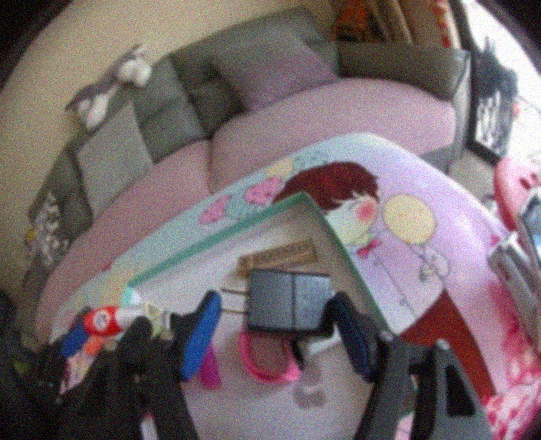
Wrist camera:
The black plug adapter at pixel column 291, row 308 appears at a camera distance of 109 mm.
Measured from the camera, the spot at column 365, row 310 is 151 mm away.
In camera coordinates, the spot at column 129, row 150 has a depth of 644 mm.
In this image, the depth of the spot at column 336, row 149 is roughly 308 mm.
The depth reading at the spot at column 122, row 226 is 483 mm.
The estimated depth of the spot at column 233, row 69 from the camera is 588 mm.
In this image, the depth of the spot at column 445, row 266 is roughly 138 mm.
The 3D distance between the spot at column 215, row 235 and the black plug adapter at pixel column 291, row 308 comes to 158 mm.
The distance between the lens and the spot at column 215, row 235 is 240 mm.
